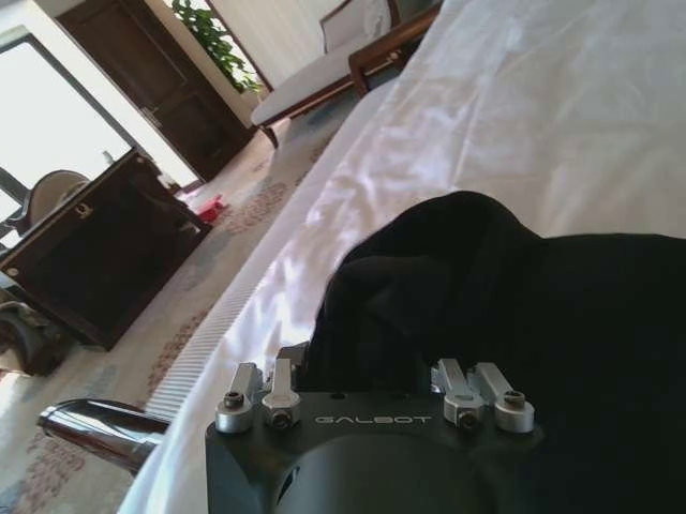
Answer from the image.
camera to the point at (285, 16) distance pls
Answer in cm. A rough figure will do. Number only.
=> 375
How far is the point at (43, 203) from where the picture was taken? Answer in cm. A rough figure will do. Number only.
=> 286
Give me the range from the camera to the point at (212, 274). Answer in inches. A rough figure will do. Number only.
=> 100
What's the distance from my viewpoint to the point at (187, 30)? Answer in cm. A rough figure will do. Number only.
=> 471
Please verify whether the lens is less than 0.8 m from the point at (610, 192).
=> yep
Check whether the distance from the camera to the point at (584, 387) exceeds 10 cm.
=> yep
